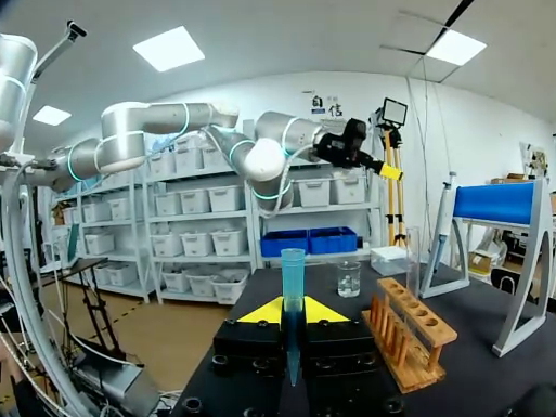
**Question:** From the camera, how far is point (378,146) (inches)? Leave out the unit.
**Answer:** 78.1

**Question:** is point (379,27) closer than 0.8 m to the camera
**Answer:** Nope.

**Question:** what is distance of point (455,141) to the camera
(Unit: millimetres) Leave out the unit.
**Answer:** 2325

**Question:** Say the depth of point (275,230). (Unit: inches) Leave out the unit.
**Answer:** 101.0

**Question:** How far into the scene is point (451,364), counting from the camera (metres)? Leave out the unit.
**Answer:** 0.204

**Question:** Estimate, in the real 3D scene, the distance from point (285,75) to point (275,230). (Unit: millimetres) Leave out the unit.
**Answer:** 1904

